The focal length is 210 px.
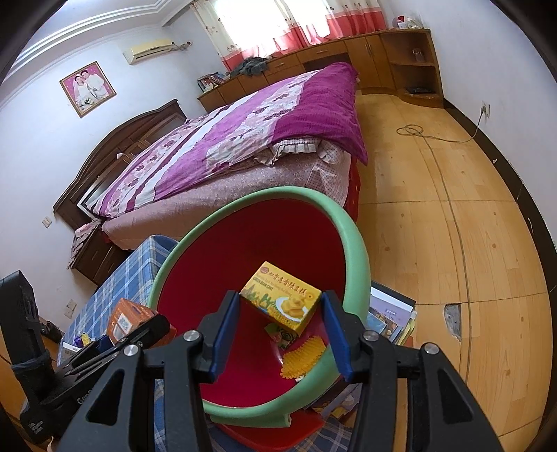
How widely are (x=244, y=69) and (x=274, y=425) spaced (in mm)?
3166

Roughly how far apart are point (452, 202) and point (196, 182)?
1094mm

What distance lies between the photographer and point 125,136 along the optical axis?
5.562ft

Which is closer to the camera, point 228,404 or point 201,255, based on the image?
point 228,404

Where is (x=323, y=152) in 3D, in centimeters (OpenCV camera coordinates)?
(10.7, -21.7, 48.0)

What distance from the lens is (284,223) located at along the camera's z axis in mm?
263

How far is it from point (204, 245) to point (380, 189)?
946mm

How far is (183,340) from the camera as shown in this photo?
7.1cm

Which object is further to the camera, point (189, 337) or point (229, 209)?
point (229, 209)

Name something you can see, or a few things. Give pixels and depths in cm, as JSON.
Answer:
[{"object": "yellow cake box", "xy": [282, 299], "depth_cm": 11.3}, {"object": "orange box", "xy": [122, 320], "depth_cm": 14.0}]

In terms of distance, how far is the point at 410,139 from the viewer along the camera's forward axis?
112.0 cm

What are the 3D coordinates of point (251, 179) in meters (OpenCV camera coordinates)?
(-0.078, -0.175, 0.584)

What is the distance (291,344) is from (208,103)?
11.498 ft

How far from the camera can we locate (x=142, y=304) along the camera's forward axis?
27.5cm

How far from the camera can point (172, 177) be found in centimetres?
81.3

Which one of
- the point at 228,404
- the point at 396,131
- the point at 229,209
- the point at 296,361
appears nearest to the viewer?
the point at 228,404

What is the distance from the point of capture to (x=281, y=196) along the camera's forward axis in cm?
23.2

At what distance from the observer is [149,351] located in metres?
0.067
